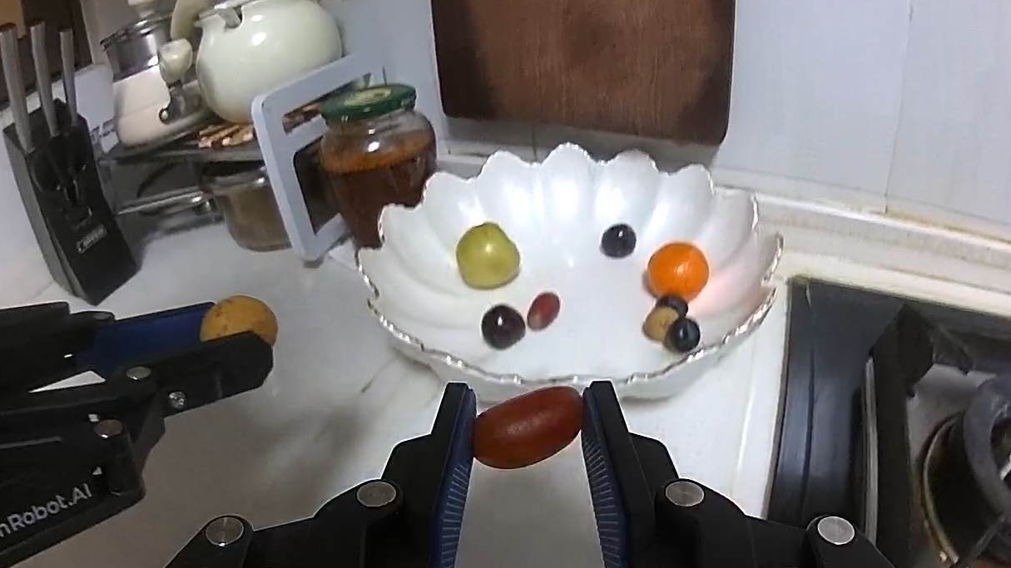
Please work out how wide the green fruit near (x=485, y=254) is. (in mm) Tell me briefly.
Somewhere near 45 millimeters.
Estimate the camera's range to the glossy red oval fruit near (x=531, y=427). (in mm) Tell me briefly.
Roughly 115 millimeters from the viewpoint.
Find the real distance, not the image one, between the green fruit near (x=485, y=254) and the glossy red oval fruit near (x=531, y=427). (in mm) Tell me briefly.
About 264 millimeters, straight-line.
